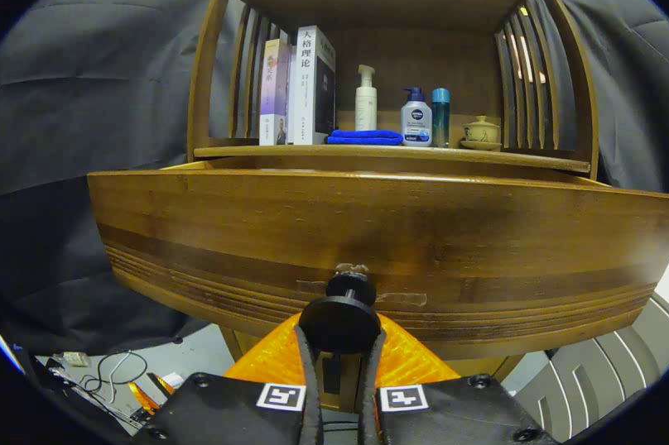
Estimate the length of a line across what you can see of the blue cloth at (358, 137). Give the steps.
Physical size ≈ 13.3 cm
Edges: (327, 137), (401, 137)
Apparent size = 401 − 327 = 74 px
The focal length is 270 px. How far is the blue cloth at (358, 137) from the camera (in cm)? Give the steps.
Depth = focal length × physical size / apparent size = 270 × 13.3 / 74 = 48.5 cm
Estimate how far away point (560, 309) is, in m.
0.148
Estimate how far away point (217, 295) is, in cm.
18.0
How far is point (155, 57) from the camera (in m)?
0.637
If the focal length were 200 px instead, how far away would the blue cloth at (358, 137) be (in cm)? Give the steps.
Depth = focal length × physical size / apparent size = 200 × 13.3 / 74 = 35.9 cm
